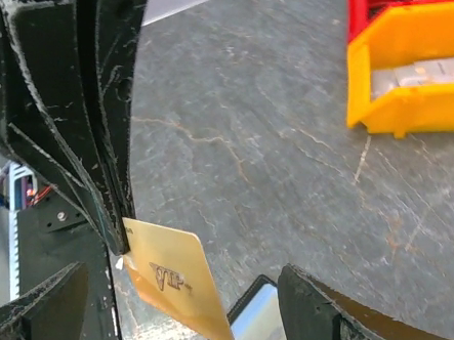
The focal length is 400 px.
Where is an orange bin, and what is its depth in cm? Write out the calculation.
Location: (410, 34)
Opposite edges: (431, 3), (431, 130)
Size in the image = 130 − 3 = 127 px
True size ≈ 13.2 cm
Distance = focal length × true size ÷ size in the image = 400 × 13.2 ÷ 127 = 41.6 cm
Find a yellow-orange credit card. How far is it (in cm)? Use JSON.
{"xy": [164, 261], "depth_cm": 17.1}
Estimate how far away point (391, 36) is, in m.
0.452
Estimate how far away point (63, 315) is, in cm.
11.8
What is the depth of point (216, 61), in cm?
57.5
